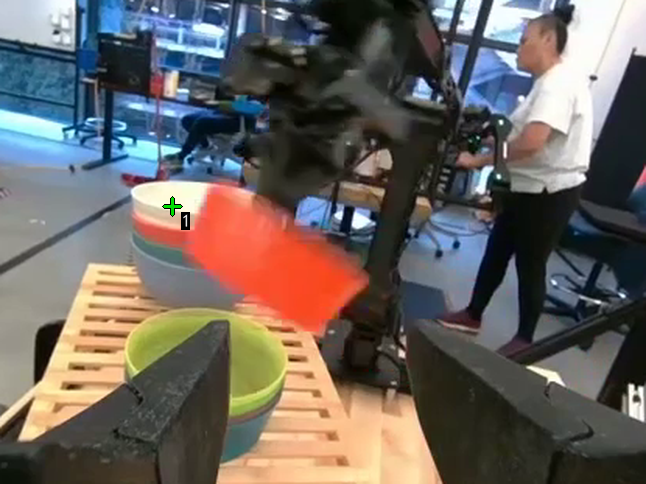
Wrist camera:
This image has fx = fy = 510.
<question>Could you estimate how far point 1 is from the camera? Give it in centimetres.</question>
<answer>50.7</answer>
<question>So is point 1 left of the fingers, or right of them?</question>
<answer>left</answer>
